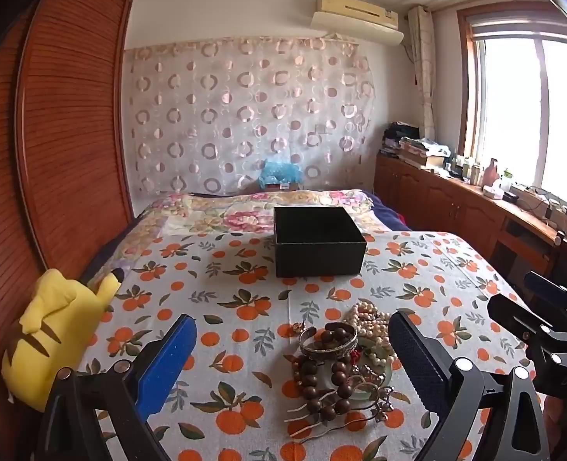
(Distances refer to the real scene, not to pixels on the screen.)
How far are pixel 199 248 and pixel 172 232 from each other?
74.5 centimetres

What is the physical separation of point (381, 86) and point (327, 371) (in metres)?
2.49

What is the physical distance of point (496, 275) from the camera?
1.066ft

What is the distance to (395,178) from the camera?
1956 mm

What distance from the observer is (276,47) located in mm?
1659

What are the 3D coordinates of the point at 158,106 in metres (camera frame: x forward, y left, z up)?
(1.706, 1.109, 1.119)

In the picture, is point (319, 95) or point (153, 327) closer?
point (153, 327)

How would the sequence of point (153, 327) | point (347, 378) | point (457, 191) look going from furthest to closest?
point (457, 191)
point (153, 327)
point (347, 378)

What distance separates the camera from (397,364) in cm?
20.3

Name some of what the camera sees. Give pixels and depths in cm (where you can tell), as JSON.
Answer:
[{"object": "pearl necklace", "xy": [365, 318]}, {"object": "floral quilt", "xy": [254, 209], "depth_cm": 135.2}, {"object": "wooden wardrobe", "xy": [60, 139]}, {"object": "yellow plush toy", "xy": [56, 333]}, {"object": "silver bangle", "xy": [328, 343]}]

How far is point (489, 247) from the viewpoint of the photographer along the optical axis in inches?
39.40

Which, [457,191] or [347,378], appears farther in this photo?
[457,191]

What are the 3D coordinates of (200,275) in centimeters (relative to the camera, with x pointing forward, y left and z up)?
(33.8, 12.5, -6.6)

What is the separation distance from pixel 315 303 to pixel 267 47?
7.184 feet

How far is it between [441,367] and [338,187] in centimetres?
231.5

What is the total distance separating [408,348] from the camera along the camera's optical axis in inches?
3.09

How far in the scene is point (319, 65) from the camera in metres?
1.77

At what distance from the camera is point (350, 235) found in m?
0.38
